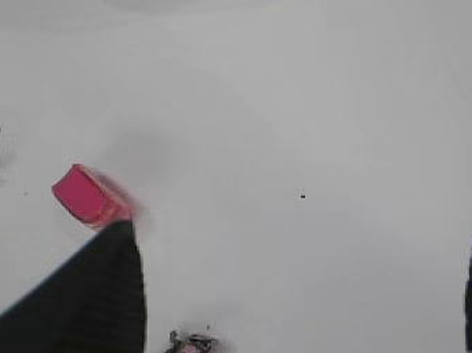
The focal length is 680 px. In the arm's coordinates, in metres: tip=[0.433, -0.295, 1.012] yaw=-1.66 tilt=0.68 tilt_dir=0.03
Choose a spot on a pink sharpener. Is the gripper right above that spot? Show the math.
Pink sharpener: at (82, 190)
Going straight down, the gripper lands at: (334, 254)
Gap right in the image ≈ -0.123 m
Gap up in the image ≈ 0.032 m
Image right, in the arm's axes = (cos(yaw), sin(yaw)) = (cos(-1.66), sin(-1.66)) = (-0.089, -0.996)
Image up, in the arm's axes = (-sin(yaw), cos(yaw)) = (0.996, -0.089)
Move = gap right · image right + gap up · image up = -0.123 · (-0.089, -0.996) + 0.032 · (0.996, -0.089) = (0.043, 0.120) m
Target = tip + move = (0.433, -0.295) + (0.043, 0.120) = (0.476, -0.175) m
Distance to move = √(0.043² + 0.120²) = 0.127 m
Lined up (within 0.02 m)? 0.127 ≥ 0.02, so no
